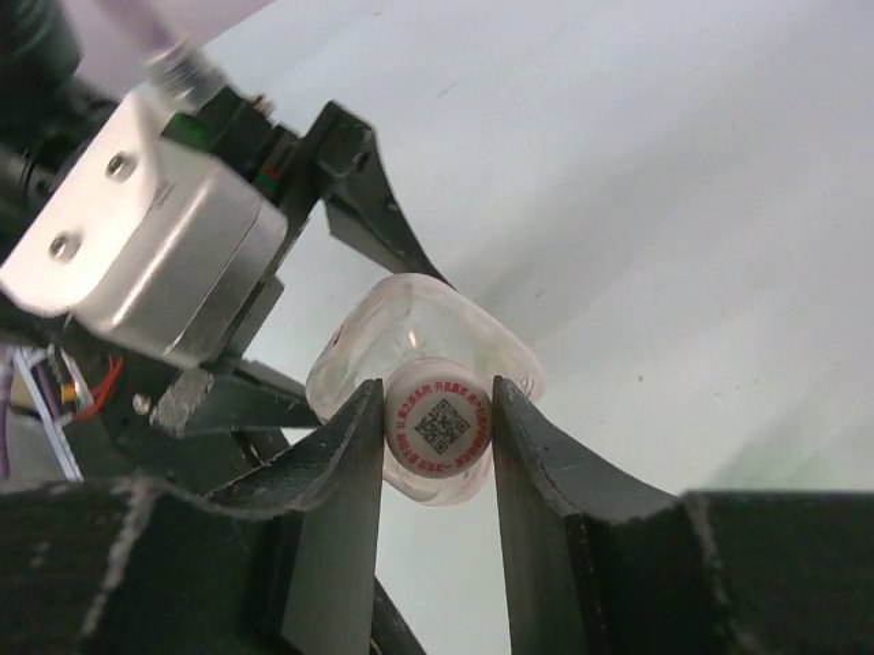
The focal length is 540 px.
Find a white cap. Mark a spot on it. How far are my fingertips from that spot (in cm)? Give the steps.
Where the fingertips would meet: at (438, 391), depth ≈ 14.9 cm
White cap: at (439, 405), depth ≈ 13.6 cm
Forward = object depth - fingertip depth = 13.6 - 14.9 = -1.3 cm
Right of the fingertips ≈ 0.0 cm
Down from the fingertips ≈ 0.2 cm
Distance = √(forward² + right² + down²) = √((-1.3)² + 0.0² + 0.2²) = 1.3 cm
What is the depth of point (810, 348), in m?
0.407
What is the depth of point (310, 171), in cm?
17.9
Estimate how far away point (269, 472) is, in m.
0.084
